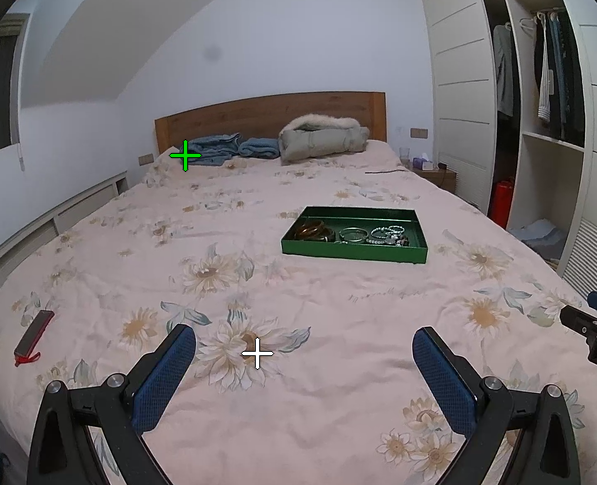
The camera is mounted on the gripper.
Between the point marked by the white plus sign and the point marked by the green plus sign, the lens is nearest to the point marked by the white plus sign.
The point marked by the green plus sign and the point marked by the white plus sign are 157.9 cm apart.
